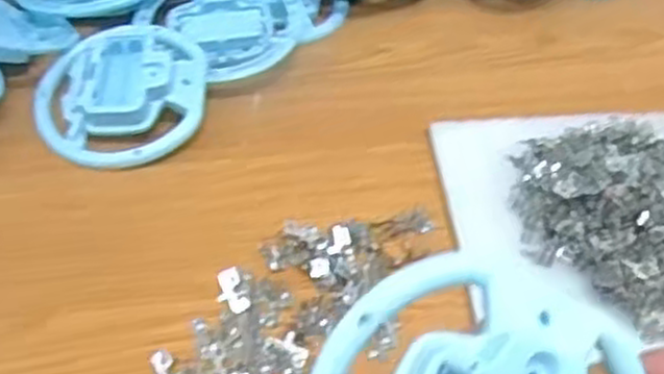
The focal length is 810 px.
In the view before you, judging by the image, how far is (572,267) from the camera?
0.402m

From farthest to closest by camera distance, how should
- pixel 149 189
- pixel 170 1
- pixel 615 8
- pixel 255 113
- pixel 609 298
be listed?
pixel 615 8
pixel 170 1
pixel 255 113
pixel 149 189
pixel 609 298

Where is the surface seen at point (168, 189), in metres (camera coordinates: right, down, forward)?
(-0.090, 0.001, 0.446)

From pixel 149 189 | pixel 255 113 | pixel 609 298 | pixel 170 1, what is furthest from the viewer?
pixel 170 1

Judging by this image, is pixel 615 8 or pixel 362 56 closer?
pixel 362 56

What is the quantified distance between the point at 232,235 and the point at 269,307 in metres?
0.058

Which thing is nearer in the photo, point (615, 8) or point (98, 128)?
point (98, 128)

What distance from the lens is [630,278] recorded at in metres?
0.391

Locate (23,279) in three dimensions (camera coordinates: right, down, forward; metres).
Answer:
(-0.151, 0.045, 0.395)

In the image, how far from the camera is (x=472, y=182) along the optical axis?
0.448 metres

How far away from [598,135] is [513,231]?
0.084m

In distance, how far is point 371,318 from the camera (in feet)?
0.766

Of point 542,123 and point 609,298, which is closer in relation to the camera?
point 609,298

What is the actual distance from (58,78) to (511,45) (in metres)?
0.303

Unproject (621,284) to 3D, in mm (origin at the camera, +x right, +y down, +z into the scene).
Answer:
(138, 47, 390)

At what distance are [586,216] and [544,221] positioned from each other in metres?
0.021

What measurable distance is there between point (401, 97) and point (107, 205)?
197mm

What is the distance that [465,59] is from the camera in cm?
55.0

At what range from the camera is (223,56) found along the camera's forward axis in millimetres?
507

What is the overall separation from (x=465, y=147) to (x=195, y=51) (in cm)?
17.0

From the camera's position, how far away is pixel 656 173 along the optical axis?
441 mm

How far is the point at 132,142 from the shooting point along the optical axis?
46.1 cm

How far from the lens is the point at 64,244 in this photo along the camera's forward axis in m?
0.414
